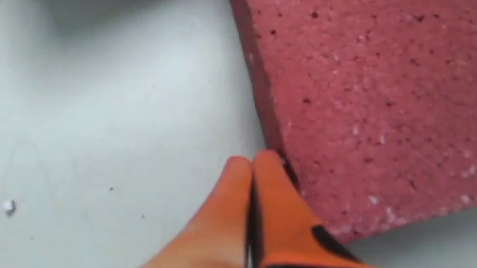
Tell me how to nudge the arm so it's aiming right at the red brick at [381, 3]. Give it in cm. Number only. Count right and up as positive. (3.9, 4.8)
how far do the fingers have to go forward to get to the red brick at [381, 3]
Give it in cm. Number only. 2.5
